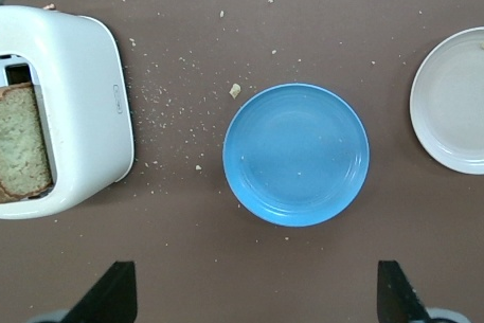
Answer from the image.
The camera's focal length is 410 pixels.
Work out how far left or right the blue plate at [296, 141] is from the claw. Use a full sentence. The left/right gap between the gripper fingers and the blue plate at [296, 141] measures 26 mm to the right.
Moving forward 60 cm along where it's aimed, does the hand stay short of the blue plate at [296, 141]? no
